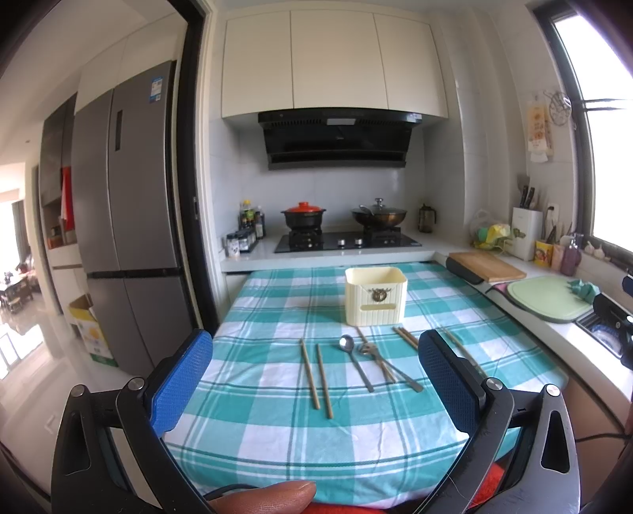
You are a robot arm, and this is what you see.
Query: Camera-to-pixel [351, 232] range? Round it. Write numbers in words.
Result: one hundred fifty-three centimetres
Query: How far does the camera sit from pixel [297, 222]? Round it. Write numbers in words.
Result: one hundred twenty-nine centimetres
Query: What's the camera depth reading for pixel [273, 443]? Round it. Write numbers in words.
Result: thirty centimetres
